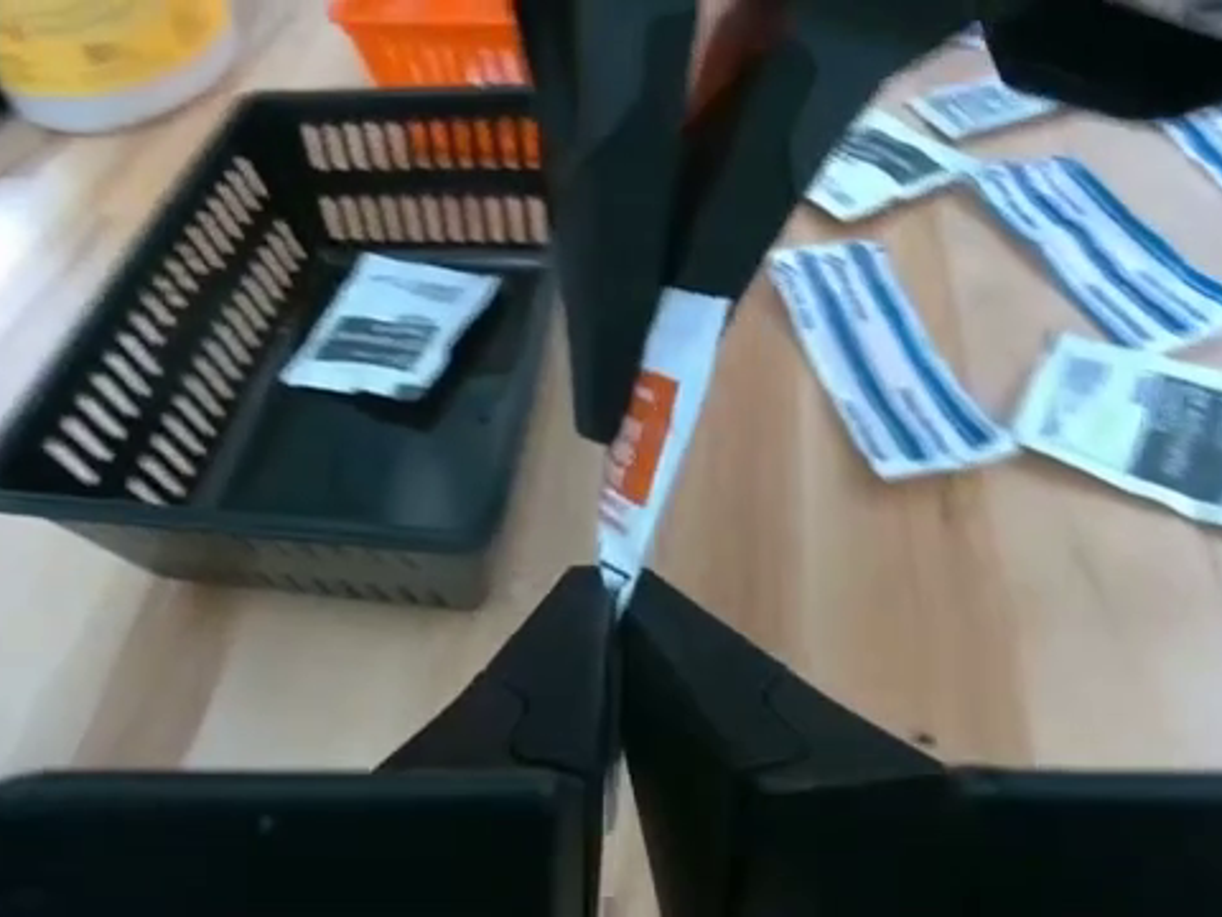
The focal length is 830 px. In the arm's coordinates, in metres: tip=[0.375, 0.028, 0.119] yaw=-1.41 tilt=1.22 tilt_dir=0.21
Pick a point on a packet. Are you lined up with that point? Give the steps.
Packet: pixel (614, 554)
Spot straight below the gripper: (613, 609)
Offset right in the picture ≈ 0.001 m
Offset up in the picture ≈ 0.001 m
Picture right, in the arm's axes = (cos(yaw), sin(yaw)) = (cos(-1.41), sin(-1.41)) = (0.160, -0.987)
Picture up, in the arm's axes = (-sin(yaw), cos(yaw)) = (0.987, 0.160)
Move = offset right * picture right + offset up * picture up = 0.001 * (0.160, -0.987) + 0.001 * (0.987, 0.160) = (0.001, -0.001) m
New position = tip + move = (0.375, 0.028) + (0.001, -0.001) = (0.376, 0.027) m
Distance to move = sqrt(0.001^2 + (-0.001)^2) = 0.001 m
Lined up (within 0.02 m)? 0.001 < 0.02, so yes
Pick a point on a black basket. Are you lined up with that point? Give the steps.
Black basket: pixel (268, 383)
Spot straight below the gripper: (613, 609)
Offset right in the picture ≈ -0.100 m
Offset up in the picture ≈ 0.136 m
Picture right, in the arm's axes = (cos(yaw), sin(yaw)) = (cos(-1.41), sin(-1.41)) = (0.160, -0.987)
Picture up, in the arm's axes = (-sin(yaw), cos(yaw)) = (0.987, 0.160)
Move = offset right * picture right + offset up * picture up = -0.100 * (0.160, -0.987) + 0.136 * (0.987, 0.160) = (0.118, 0.120) m
New position = tip + move = (0.375, 0.028) + (0.118, 0.120) = (0.493, 0.148) m
Distance to move = sqrt(0.118^2 + 0.120^2) = 0.168 m
Lined up (within 0.02 m)? 0.168 >= 0.02, so no
